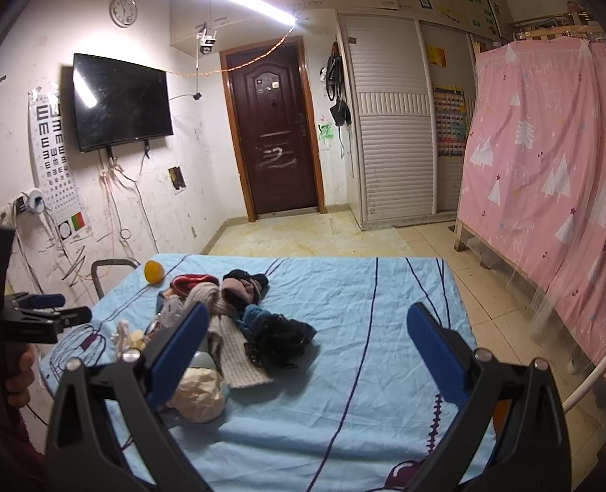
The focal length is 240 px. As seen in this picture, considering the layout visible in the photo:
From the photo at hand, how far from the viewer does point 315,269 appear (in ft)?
1.186

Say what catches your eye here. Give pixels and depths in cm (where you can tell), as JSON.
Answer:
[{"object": "pink curtain", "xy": [547, 180]}, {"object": "cream paper ball", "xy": [199, 392], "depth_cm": 15.7}]

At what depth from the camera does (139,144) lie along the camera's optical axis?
1.233 meters

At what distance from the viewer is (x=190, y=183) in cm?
200.8

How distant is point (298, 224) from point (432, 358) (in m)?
2.478

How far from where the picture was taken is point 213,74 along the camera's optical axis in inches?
79.91

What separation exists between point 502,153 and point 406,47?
50.21 inches

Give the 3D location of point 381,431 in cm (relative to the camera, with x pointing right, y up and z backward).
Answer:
(6.0, -14.5, -13.9)

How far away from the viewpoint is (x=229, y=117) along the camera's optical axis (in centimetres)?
227.3

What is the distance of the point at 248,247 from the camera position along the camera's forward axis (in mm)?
2231

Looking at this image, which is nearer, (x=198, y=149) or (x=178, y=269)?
(x=178, y=269)

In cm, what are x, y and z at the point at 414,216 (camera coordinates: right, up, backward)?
(106.3, 28.0, -212.1)

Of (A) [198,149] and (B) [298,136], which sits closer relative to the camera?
(A) [198,149]

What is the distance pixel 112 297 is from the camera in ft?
1.142

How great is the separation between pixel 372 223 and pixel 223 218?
1.700 meters

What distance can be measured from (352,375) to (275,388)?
0.071 meters

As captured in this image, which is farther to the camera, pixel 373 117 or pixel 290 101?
pixel 290 101

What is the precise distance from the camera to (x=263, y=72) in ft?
7.032
